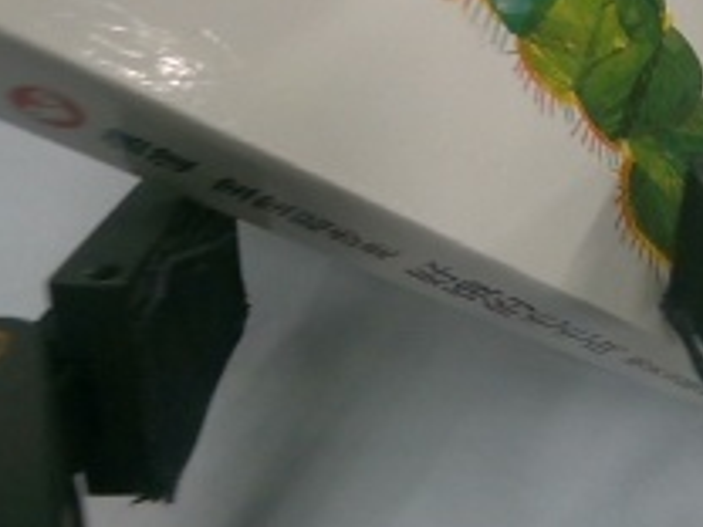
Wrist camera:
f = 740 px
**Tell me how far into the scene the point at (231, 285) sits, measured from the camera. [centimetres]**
9.1 centimetres

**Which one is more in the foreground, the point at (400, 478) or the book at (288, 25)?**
the book at (288, 25)

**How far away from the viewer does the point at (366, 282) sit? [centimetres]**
13.7 centimetres

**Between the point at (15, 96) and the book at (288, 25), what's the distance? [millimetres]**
26 millimetres

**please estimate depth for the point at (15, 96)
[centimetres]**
6.9 centimetres

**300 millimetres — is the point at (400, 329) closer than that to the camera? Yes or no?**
yes

